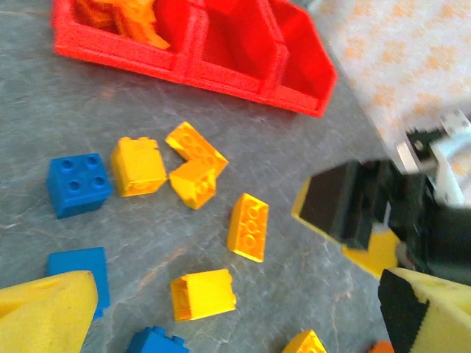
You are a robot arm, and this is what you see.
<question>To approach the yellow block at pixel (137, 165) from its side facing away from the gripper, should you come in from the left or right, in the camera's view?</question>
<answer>Left.</answer>
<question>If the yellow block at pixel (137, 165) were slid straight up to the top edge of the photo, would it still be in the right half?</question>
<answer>No.</answer>
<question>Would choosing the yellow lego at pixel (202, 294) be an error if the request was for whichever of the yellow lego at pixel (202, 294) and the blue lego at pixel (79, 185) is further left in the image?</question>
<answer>Yes.</answer>
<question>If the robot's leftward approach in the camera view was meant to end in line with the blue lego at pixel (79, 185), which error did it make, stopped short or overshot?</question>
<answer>Stopped short.</answer>
